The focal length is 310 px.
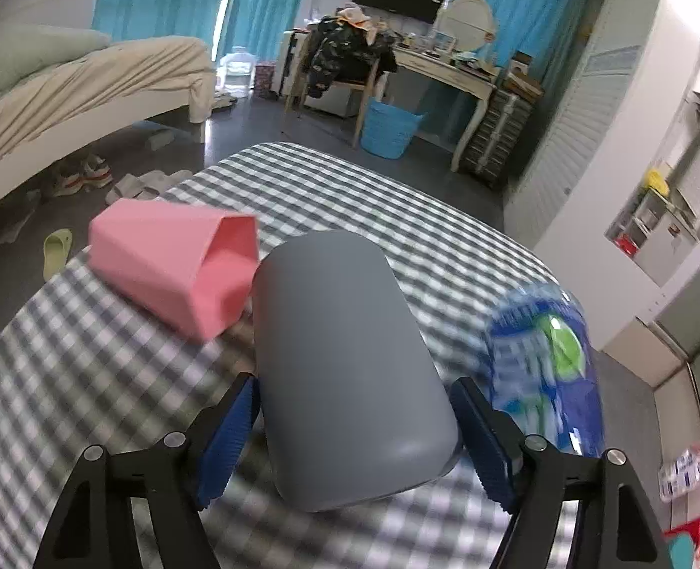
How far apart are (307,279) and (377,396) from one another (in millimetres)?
50

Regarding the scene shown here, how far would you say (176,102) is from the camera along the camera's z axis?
105.7 centimetres

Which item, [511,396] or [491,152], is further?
[491,152]

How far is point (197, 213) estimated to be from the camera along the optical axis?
12.6cm

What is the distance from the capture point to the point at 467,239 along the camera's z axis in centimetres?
29.1

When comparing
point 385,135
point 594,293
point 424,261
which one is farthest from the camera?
point 385,135

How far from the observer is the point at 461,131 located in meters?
2.030

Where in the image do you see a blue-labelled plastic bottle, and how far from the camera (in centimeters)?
(547, 361), 12.1 centimeters

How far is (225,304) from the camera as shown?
158mm

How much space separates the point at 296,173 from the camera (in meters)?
0.295

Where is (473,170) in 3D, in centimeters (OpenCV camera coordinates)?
(84.9, -79.3, 191.6)

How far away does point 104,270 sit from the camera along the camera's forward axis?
13.2 centimetres

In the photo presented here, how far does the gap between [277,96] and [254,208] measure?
2.562m

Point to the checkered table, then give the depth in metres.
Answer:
(106,386), 0.115 metres

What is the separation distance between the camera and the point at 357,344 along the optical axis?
9.7cm

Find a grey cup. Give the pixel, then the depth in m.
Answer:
[345,361], 0.093 m

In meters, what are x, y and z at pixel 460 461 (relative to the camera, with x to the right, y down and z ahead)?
(0.058, 0.093, 0.136)

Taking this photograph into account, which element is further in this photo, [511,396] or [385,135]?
[385,135]

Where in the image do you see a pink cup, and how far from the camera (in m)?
[171,270], 0.113 m

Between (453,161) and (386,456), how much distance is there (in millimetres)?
2178

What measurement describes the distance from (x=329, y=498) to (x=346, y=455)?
16mm
